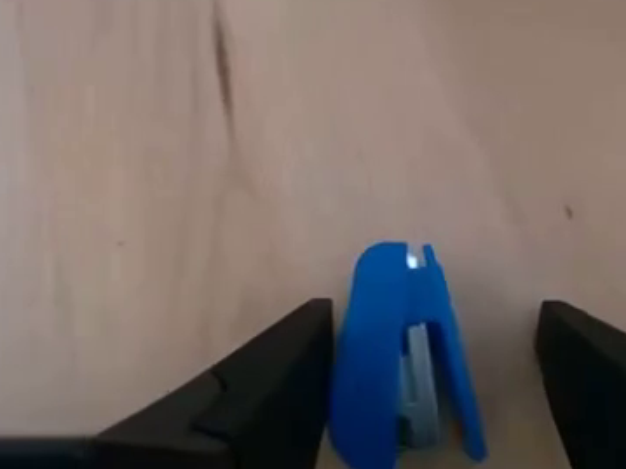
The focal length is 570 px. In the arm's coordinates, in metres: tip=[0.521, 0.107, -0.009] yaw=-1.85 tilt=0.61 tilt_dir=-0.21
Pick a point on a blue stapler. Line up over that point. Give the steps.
Blue stapler: pixel (401, 370)
Where the gripper would land: (445, 328)
Gap right in the image: about -0.008 m
Gap up in the image: about -0.008 m
Image right, in the arm's axes = (cos(yaw), sin(yaw)) = (cos(-1.85), sin(-1.85)) = (-0.276, -0.961)
Image up, in the arm's axes = (-sin(yaw), cos(yaw)) = (0.961, -0.276)
Move = gap right * image right + gap up * image up = -0.008 * (-0.276, -0.961) + (-0.008) * (0.961, -0.276) = (-0.005, 0.010) m
Target = tip + move = (0.521, 0.107) + (-0.005, 0.010) = (0.516, 0.117) m
Length of the move = sqrt((-0.005)^2 + 0.010^2) = 0.011 m
Lined up to begin with (within 0.02 m)? 0.011 < 0.02, so yes
